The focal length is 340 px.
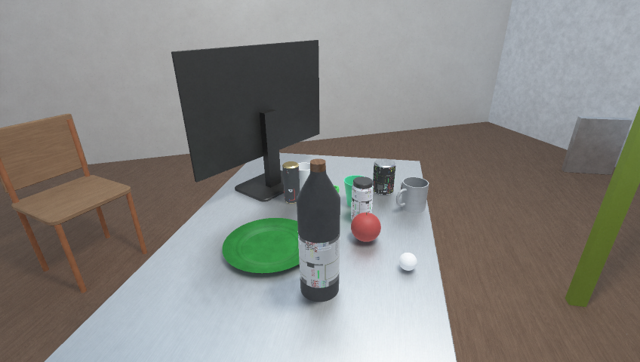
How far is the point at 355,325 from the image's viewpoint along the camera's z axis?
686mm

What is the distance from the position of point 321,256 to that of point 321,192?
0.139 meters

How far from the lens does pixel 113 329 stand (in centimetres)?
68.3

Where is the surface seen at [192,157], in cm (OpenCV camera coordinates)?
(-36.4, -6.8, 97.6)

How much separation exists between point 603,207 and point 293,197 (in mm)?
1408

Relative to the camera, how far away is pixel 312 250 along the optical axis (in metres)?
0.688

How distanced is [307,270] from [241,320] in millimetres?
168

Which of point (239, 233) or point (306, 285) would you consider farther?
point (239, 233)

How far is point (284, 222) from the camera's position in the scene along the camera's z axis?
101.2 centimetres

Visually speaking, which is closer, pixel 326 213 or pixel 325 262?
pixel 326 213

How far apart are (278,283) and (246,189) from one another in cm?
49.7

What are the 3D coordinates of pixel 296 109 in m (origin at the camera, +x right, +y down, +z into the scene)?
(-0.088, -0.264, 1.270)

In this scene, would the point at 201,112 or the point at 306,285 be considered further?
the point at 201,112

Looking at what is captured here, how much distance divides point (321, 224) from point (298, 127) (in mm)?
713

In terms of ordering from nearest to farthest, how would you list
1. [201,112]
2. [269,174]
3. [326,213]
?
[326,213]
[201,112]
[269,174]

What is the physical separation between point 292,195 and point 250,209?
14.4 centimetres

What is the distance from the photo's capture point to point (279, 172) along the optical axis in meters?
1.247

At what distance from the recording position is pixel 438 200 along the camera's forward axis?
274.6 centimetres

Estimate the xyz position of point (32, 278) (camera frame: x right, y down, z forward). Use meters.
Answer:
(-1.648, 0.561, 1.966)

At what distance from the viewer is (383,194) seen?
1.184 meters

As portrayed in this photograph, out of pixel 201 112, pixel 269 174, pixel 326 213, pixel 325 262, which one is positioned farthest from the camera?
pixel 269 174

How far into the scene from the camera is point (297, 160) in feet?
4.904

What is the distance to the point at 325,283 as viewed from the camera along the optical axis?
0.725 meters
